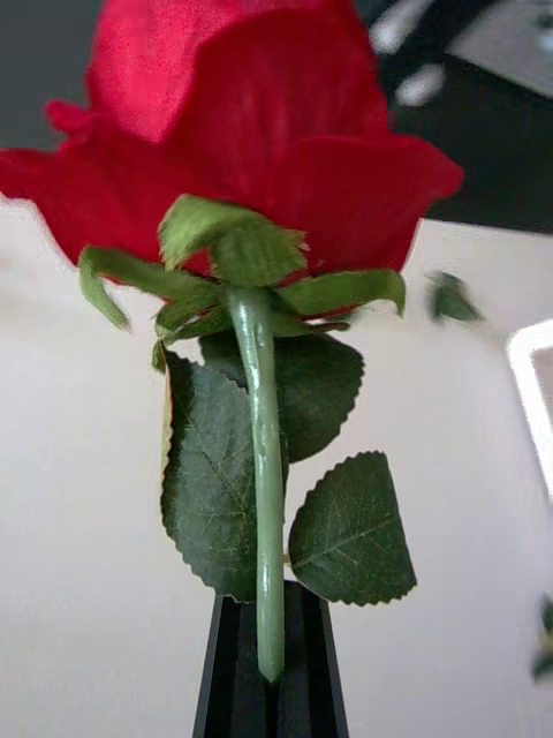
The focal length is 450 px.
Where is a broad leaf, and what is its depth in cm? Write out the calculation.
Location: (351, 534)
Edge pixels: (289, 547), (400, 521)
Size in the image = √((400 - 289)² + (547 - 521)²) = 114 px
Real size ≈ 2.5 cm
Distance from the camera = focal length · real size / size in the image = 450 · 2.5 / 114 = 9.9 cm
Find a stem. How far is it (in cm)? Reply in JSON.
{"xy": [250, 316], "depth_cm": 8.8}
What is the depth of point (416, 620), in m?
0.452
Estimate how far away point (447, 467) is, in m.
0.527
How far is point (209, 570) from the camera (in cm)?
8.6
